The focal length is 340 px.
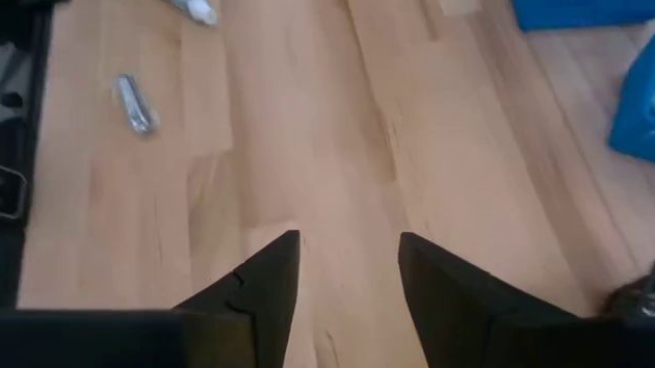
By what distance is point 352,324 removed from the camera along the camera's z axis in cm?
25.5

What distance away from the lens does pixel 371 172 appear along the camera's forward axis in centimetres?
29.5

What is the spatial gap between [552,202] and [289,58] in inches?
10.73

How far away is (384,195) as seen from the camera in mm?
288

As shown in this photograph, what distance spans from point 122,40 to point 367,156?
29.6cm

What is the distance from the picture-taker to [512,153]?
0.967ft

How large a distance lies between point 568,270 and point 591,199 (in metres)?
0.065

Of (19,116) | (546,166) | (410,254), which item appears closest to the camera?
(410,254)

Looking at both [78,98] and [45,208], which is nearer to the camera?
[45,208]

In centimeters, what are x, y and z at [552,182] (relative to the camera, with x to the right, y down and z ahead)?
(19.0, -0.1, 28.4)

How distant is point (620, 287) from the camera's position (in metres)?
0.254

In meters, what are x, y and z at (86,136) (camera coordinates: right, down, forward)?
(-0.234, -0.046, 0.324)

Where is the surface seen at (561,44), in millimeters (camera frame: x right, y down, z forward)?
(229, -136, 330)

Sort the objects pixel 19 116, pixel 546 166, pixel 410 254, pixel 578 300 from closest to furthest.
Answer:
pixel 410 254
pixel 578 300
pixel 546 166
pixel 19 116

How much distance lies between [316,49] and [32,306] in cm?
33.8

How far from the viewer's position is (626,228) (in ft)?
0.881

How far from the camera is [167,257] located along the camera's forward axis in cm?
28.0

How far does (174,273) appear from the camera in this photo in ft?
0.901

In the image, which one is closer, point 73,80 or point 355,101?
point 355,101

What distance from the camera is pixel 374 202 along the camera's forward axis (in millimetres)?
286

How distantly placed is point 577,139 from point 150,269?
383 mm

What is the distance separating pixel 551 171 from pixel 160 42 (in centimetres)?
40.1

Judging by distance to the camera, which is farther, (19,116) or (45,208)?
(19,116)
